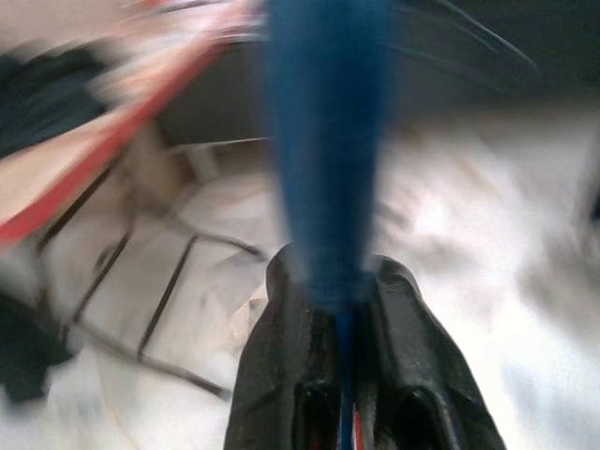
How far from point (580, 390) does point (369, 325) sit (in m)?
0.978

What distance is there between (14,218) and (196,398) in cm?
72.2

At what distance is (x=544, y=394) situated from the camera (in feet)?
2.619

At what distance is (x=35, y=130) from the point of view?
44.8 centimetres

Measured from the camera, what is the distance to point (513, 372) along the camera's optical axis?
32.92 inches

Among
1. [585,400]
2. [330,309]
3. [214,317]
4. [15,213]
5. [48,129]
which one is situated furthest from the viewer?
[214,317]

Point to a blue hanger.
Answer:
(323,141)

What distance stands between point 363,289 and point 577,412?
962mm

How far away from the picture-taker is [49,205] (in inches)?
15.19

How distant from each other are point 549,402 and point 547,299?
0.248m

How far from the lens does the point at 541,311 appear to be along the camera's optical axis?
35.71 inches

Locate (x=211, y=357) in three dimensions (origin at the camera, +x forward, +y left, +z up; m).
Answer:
(1.008, 0.238, -0.350)

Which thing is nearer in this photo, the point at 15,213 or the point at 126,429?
the point at 15,213

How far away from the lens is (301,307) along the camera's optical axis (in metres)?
0.068

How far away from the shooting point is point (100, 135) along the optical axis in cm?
46.8

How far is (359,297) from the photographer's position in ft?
0.225

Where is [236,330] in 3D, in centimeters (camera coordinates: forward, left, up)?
(105.9, 17.9, -29.1)

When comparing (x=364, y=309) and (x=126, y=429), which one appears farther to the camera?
(x=126, y=429)
